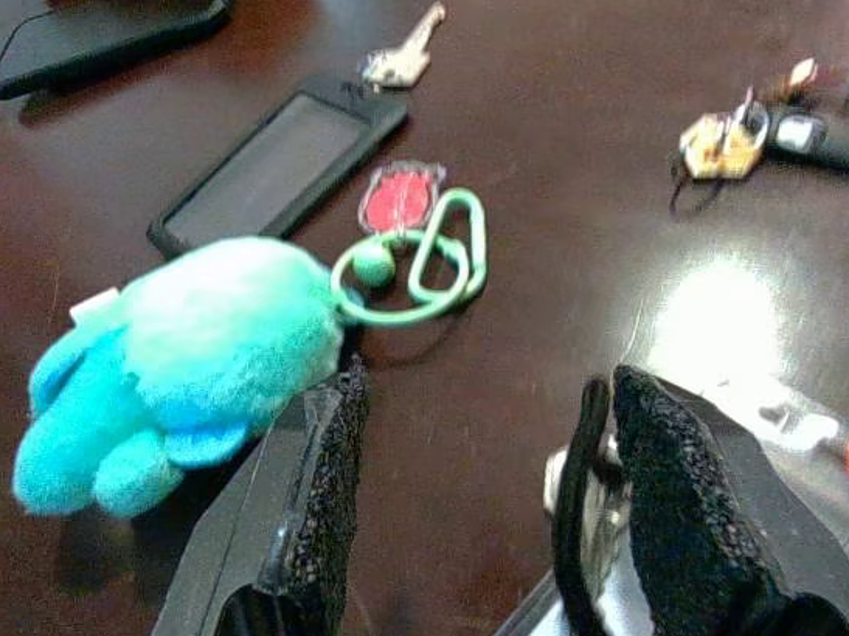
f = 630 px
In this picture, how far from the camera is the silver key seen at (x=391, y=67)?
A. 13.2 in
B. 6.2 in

A. 13.2 in

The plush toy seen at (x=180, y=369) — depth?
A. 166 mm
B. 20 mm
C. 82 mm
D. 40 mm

A. 166 mm

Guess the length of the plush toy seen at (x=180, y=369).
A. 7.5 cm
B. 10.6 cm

B. 10.6 cm

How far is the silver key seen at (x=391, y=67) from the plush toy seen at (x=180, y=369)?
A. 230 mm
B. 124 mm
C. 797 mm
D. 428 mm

A. 230 mm

